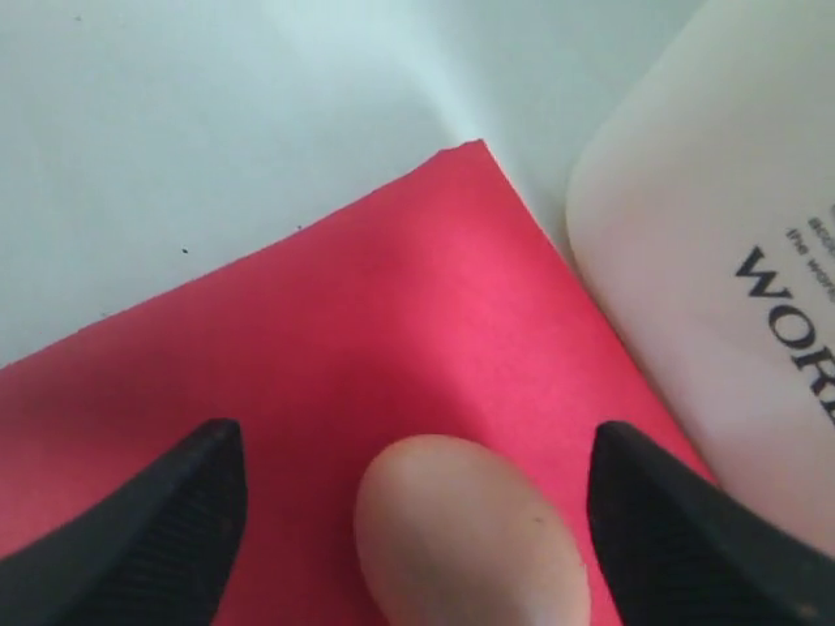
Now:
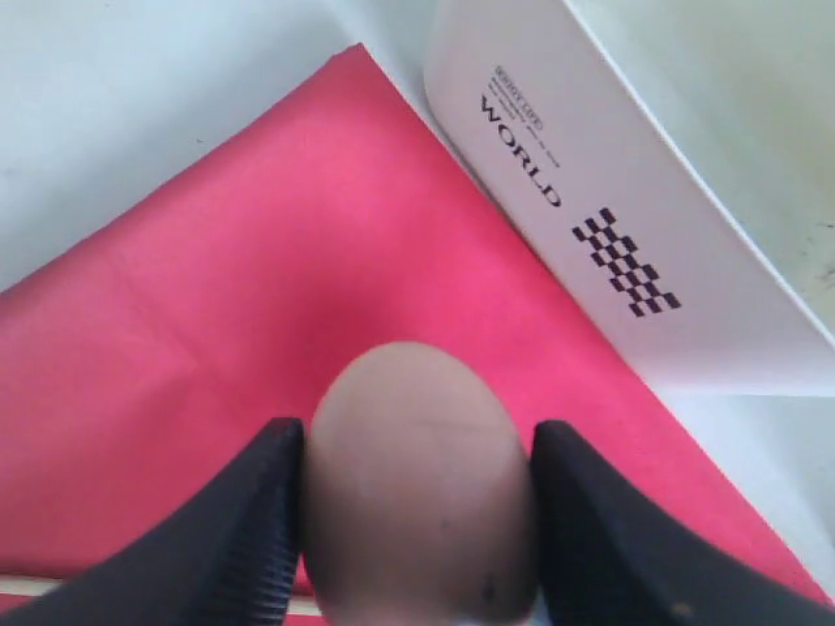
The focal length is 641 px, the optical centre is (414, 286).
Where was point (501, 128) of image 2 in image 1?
[782, 312]
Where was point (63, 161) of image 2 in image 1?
out of view
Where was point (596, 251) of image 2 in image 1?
out of view
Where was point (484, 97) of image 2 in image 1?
[759, 253]
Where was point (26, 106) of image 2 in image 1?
out of view
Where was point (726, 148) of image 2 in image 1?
out of view
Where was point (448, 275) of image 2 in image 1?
hidden
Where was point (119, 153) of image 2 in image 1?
[20, 252]
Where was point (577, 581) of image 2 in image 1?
on the gripper
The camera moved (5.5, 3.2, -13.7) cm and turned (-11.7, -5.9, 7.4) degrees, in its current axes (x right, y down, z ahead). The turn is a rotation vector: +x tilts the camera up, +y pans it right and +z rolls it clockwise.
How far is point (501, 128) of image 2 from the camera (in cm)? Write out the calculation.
In image 1: (782, 312)
Lens distortion: small
Without the rotation = (782, 312) rotated by (11.7, 5.9, -7.4) degrees = (876, 121)
Parallax in x = 876 - 501 = 375 px
Pixels from centre = 876 - 414 = 462 px
Depth = (focal length * move right - pixels from centre * move ahead) / parallax = (641 * 5.5 - 462 * (-13.7)) / 375 = (3525.5 - (-6329.4)) / 375 = 9854.9 / 375 = 26.3 cm
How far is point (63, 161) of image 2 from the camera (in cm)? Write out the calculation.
In image 1: out of view, so can't triangulate
Estimated depth ~ 29.2 cm
